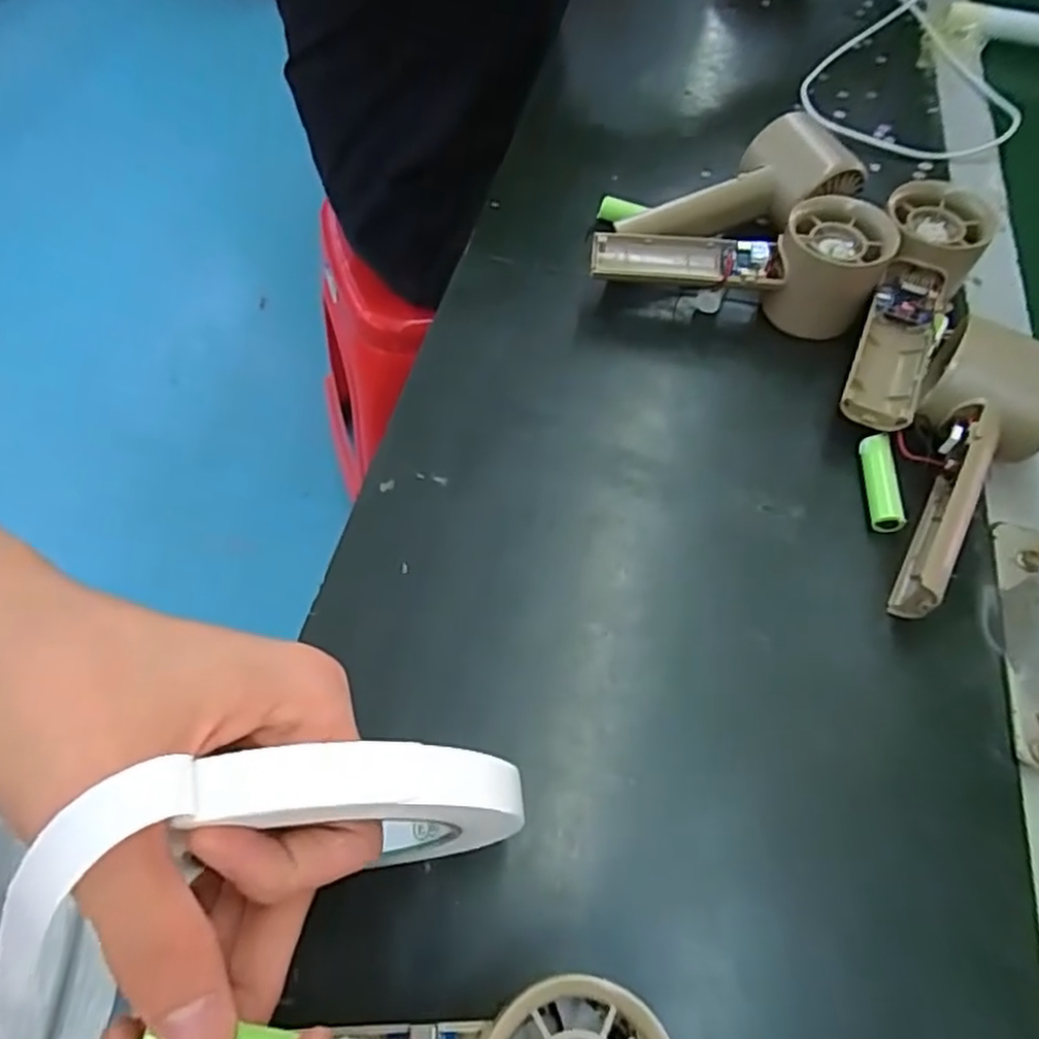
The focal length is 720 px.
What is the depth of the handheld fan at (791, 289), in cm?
40.3
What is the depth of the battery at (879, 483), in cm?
35.1
